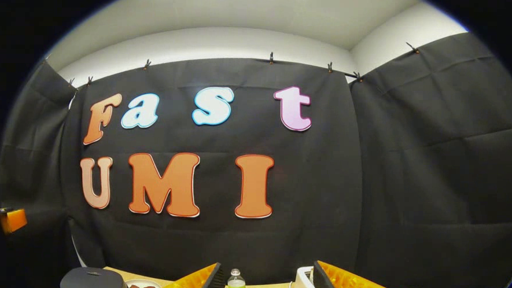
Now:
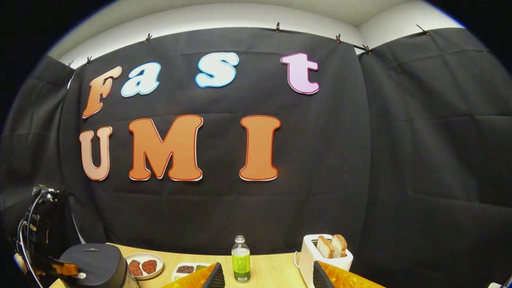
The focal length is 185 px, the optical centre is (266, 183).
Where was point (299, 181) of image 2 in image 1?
[293, 217]
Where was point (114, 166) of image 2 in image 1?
[114, 197]
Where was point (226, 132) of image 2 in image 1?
[222, 171]
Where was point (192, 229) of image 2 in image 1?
[191, 261]
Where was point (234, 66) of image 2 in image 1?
[229, 103]
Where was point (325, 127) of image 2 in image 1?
[317, 163]
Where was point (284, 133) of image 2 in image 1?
[277, 172]
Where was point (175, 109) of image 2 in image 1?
[173, 146]
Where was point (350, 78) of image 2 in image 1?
[341, 111]
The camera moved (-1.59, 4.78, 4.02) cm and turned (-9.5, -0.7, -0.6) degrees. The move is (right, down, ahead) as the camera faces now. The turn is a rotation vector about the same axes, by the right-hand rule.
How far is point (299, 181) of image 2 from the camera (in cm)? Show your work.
Match in image 1: (293, 217)
Lens distortion: too large to triangulate
Depth by eye ≈ 81.6 cm
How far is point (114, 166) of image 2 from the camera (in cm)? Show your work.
Match in image 1: (114, 197)
Lens distortion: too large to triangulate
Depth by eye ≈ 68.1 cm
